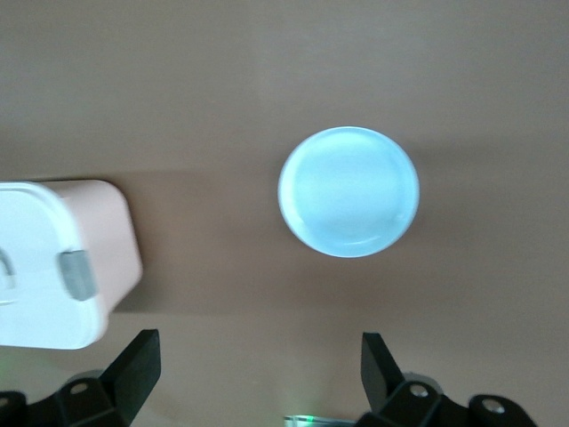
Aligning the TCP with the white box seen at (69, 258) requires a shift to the left.
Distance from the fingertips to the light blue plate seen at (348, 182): three hundred forty-one millimetres.
